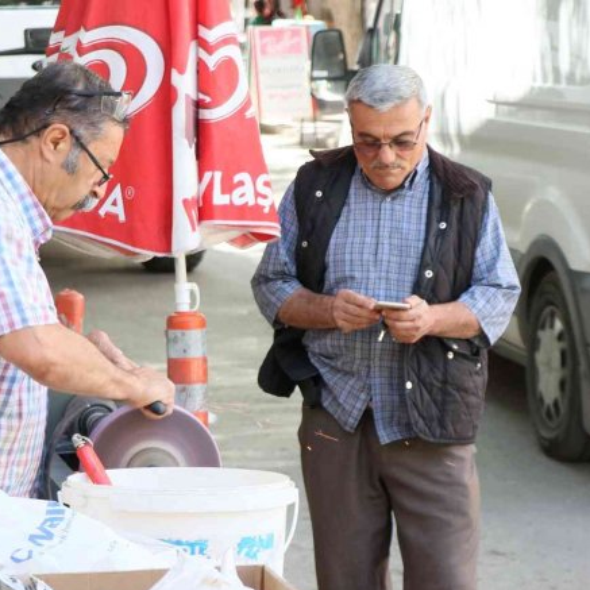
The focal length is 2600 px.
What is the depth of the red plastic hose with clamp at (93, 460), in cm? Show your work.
Edge pixels: (75, 434), (102, 485)
Physical size ≈ 11.1 cm
Size in pixels = √((102 - 75)² + (485 - 434)²) = 58 px
Distance = focal length · physical size / size in pixels = 2600 · 11.1 / 58 = 497.6 cm
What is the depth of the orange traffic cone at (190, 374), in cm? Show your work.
Edge pixels: (198, 310), (203, 422)
Physical size ≈ 35.2 cm
Size in pixels = √((203 - 198)² + (422 - 310)²) = 112 px
Distance = focal length · physical size / size in pixels = 2600 · 35.2 / 112 = 817.1 cm
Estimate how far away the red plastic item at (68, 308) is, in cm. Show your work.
Edge pixels: (73, 289), (74, 331)
Physical size ≈ 12.5 cm
Size in pixels = √((74 - 73)² + (331 - 289)²) = 42 px
Distance = focal length · physical size / size in pixels = 2600 · 12.5 / 42 = 773.8 cm
